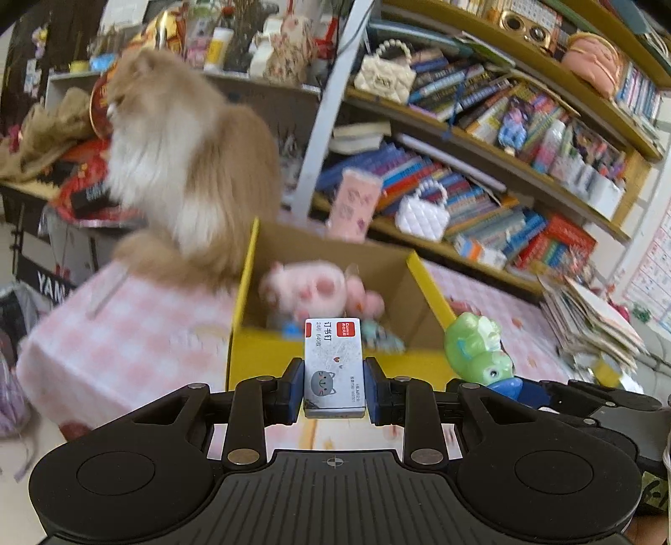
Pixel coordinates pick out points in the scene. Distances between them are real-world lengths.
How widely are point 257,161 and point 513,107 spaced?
25.73 inches

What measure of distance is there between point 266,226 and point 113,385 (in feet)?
0.930

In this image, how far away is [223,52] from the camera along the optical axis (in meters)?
0.625

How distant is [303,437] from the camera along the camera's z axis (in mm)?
301

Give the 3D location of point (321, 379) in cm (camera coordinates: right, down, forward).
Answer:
(-0.7, 4.1, 14.0)

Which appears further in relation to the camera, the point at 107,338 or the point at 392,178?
the point at 392,178

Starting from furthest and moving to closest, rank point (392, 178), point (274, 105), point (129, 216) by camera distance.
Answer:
1. point (274, 105)
2. point (392, 178)
3. point (129, 216)

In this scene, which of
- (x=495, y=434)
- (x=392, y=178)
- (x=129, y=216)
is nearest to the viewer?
(x=495, y=434)

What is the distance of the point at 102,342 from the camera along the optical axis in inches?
11.76

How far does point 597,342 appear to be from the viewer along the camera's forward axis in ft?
1.822

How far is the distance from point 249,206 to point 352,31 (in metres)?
0.477

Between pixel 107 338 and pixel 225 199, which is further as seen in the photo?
pixel 225 199

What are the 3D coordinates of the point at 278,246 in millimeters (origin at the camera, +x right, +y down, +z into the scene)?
(-82, -61, 434)

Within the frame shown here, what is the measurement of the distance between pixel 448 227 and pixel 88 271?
1.368 metres

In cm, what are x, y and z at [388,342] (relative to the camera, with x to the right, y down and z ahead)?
(6.7, 6.9, 40.1)

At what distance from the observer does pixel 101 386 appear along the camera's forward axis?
0.256 m

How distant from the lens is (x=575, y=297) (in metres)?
0.644

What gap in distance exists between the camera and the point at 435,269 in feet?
2.464

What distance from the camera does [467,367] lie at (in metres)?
0.202

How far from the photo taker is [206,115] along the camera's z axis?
0.344 metres

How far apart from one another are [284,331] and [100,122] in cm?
85.0

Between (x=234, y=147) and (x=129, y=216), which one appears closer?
(x=234, y=147)

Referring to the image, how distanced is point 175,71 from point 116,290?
0.312 meters
